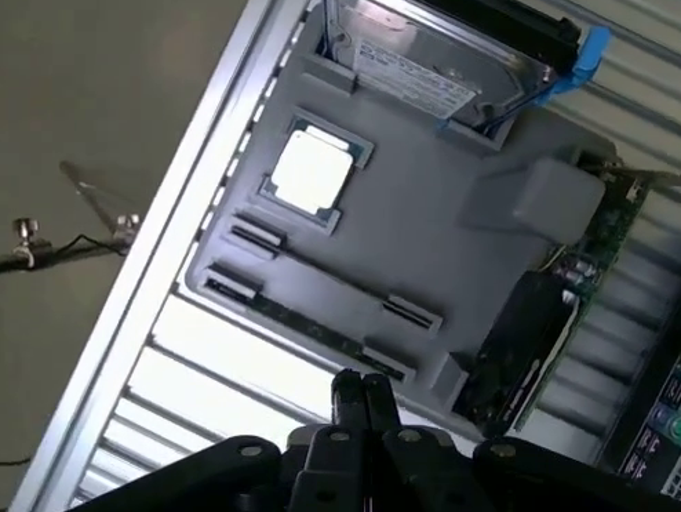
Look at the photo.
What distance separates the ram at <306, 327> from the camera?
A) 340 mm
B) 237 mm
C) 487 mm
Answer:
A
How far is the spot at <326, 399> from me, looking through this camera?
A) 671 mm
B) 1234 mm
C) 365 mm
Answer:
C
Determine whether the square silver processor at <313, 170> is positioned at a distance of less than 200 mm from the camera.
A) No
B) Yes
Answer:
A
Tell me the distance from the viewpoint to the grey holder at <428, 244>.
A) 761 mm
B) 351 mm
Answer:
B
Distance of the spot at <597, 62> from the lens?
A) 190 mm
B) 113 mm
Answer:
A
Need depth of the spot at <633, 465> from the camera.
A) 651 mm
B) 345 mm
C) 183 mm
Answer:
B
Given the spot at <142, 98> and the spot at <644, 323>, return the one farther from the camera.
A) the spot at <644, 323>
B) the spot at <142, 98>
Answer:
B
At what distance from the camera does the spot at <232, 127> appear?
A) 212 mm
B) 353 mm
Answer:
B
